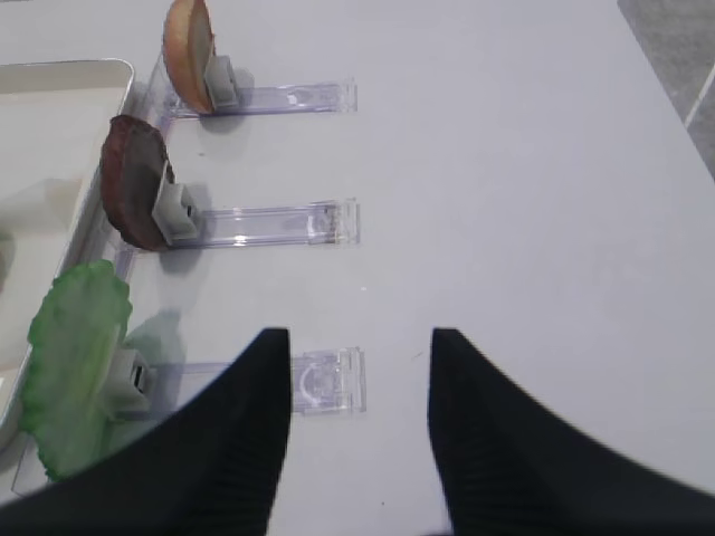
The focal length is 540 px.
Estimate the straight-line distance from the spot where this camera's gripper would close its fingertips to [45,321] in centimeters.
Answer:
20.3

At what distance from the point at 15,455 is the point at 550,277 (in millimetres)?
349

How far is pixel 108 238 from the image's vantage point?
0.41m

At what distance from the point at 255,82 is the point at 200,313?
0.825 feet

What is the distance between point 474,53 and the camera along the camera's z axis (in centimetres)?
52.8

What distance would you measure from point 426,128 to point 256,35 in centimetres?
22.5

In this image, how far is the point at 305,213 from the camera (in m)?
0.42

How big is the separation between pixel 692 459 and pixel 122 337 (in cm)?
33.4

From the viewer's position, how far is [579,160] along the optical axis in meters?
0.44

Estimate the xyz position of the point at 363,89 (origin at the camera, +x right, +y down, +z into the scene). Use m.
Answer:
(0.003, -0.148, 0.503)

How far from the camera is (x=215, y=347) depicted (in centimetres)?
35.3

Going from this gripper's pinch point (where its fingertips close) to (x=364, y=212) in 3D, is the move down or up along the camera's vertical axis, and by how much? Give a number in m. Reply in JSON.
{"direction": "up", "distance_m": 0.054}

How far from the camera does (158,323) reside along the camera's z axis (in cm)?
36.6

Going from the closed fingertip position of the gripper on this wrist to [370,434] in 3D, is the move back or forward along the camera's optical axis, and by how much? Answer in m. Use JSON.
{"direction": "forward", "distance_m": 0.193}

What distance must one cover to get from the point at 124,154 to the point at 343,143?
0.18 m

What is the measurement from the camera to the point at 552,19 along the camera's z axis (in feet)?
1.83

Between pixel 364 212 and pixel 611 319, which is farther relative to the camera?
pixel 364 212

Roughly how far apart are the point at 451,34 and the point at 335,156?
0.666 ft

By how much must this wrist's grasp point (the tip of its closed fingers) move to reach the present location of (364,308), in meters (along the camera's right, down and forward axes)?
(0.003, 0.014, 0.242)

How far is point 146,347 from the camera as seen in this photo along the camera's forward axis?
356 millimetres

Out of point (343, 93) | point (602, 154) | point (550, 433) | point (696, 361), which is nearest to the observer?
point (550, 433)

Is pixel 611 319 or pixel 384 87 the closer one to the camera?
pixel 611 319

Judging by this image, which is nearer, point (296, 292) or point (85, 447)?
point (85, 447)

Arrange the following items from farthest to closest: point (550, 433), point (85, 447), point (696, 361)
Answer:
point (696, 361) → point (85, 447) → point (550, 433)

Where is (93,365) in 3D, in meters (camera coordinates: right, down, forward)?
(-0.140, 0.061, 0.289)

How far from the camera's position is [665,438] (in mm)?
307

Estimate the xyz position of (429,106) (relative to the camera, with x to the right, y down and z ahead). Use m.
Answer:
(0.061, -0.128, 0.485)
